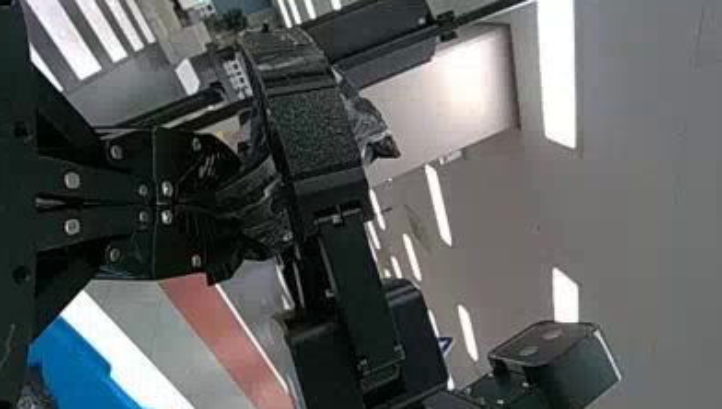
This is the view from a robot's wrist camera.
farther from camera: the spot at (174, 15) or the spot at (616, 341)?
Of the spot at (174, 15) and the spot at (616, 341), the one with the larger depth is the spot at (174, 15).

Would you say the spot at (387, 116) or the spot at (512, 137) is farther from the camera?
Between the spot at (387, 116) and the spot at (512, 137), the one lying at greater depth is the spot at (512, 137).

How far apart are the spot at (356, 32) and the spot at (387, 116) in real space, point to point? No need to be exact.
Measured point to point, the spot at (356, 32) and the spot at (387, 116) are 0.9 metres apart.

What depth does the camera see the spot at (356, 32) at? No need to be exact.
The distance from the camera to the spot at (356, 32) is 1.6 metres.

